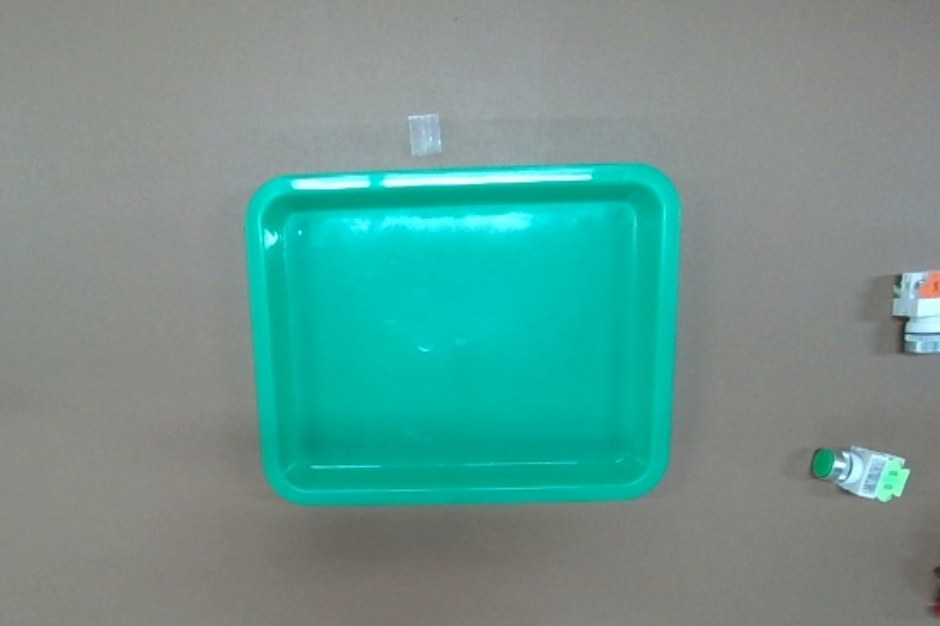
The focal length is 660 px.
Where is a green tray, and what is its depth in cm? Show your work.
Position in the image: (463, 326)
Edges: (255, 344), (674, 329)
Size in the image = √((674 - 255)² + (344 - 329)²) = 419 px
Physical size ≈ 33.4 cm
Distance = focal length · physical size / size in the image = 660 · 33.4 / 419 = 52.6 cm
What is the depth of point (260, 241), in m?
0.512
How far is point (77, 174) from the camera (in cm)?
53.8
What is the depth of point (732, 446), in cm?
56.5
